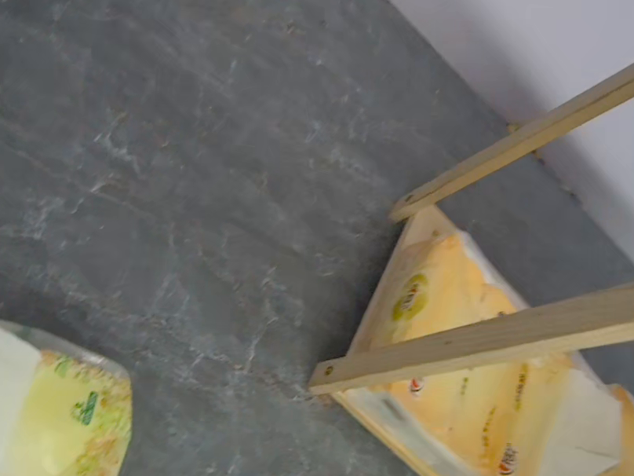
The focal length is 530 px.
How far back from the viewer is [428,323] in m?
0.333

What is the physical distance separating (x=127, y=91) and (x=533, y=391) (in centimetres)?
33.4

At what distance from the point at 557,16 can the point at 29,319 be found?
51.5 centimetres

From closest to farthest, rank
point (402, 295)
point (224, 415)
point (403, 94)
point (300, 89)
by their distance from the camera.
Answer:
point (224, 415) → point (402, 295) → point (300, 89) → point (403, 94)

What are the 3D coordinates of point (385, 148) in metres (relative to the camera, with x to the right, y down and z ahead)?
(0.054, -0.069, 0.474)

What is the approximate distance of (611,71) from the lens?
56.3cm

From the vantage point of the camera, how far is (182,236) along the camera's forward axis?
13.06 inches

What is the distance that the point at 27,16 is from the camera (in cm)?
31.5

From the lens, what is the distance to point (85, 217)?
29.7 centimetres

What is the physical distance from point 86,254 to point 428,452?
23.4cm

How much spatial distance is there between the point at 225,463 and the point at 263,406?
41mm

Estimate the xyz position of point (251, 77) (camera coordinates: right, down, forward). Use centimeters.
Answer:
(-5.3, -11.3, 40.9)

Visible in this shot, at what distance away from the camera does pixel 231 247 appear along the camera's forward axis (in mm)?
350

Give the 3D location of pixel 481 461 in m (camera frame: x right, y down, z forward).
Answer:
(0.098, 0.130, 0.335)

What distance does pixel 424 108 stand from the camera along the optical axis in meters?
0.524

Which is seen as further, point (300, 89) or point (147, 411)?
point (300, 89)

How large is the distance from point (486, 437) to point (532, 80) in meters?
0.375

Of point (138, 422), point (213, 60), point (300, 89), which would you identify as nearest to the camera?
point (138, 422)

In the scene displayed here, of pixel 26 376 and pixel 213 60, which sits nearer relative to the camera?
pixel 26 376

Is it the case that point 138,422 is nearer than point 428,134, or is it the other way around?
point 138,422

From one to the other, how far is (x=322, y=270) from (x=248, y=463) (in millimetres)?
140

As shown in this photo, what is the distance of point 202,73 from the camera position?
38.1cm

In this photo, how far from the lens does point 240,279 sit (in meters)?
0.347
